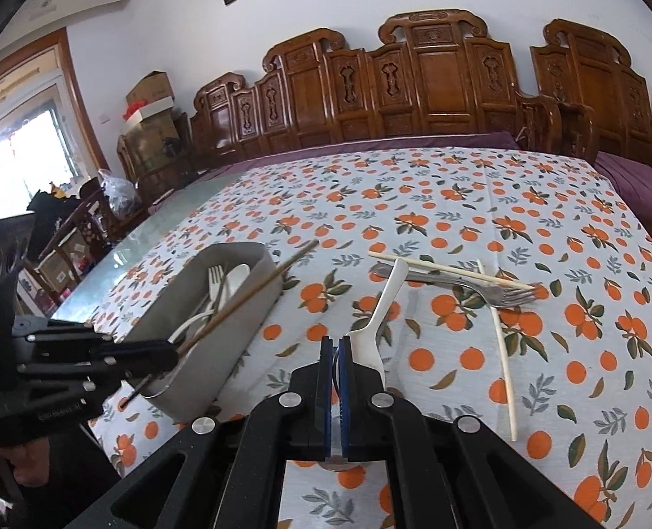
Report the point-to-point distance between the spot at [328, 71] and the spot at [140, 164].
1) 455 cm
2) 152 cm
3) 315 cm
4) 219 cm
2)

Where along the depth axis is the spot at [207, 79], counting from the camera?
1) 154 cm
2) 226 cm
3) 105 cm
1)

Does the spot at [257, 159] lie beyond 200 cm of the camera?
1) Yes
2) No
2)

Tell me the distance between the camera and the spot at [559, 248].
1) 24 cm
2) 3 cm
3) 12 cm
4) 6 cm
1)

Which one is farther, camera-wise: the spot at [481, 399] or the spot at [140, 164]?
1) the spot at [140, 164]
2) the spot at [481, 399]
1)

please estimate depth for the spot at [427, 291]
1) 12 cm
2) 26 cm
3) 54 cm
2)

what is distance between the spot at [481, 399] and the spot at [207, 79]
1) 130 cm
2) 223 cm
2)

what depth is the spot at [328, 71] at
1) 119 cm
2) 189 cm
1)

